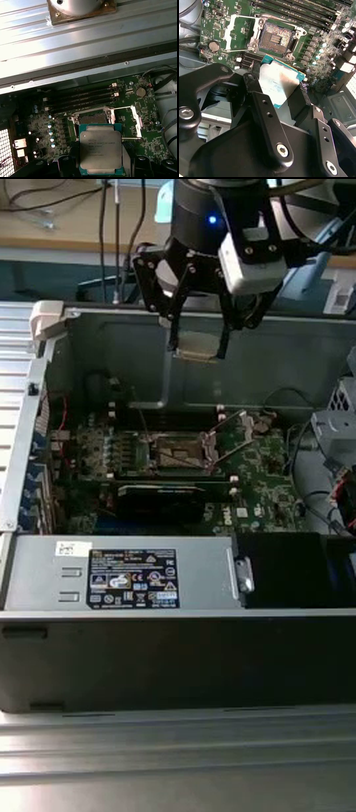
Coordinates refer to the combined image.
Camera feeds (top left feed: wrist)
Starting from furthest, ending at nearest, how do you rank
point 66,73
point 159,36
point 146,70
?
point 146,70 > point 159,36 > point 66,73

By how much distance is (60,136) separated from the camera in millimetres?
306

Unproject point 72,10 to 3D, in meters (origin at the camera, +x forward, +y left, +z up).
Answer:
(0.243, 0.027, 0.129)

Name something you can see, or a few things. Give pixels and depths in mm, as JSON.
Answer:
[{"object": "cpu", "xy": [100, 149], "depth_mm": 147}]

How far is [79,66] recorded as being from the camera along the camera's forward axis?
17.3 cm

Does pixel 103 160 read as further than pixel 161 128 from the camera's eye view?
No

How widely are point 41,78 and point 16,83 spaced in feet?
0.101

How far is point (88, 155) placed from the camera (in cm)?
14.6

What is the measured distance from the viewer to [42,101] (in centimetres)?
31.9

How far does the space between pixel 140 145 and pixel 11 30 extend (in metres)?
0.338

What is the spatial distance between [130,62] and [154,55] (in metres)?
0.029

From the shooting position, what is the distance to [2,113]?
242mm

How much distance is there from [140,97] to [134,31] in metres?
0.138

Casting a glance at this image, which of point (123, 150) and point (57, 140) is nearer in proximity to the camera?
point (123, 150)

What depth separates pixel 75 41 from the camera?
0.253m

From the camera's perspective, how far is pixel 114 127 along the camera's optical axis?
0.153 m

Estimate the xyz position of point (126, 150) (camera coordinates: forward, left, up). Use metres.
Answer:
(0.126, -0.034, -0.054)

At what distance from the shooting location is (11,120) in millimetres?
297
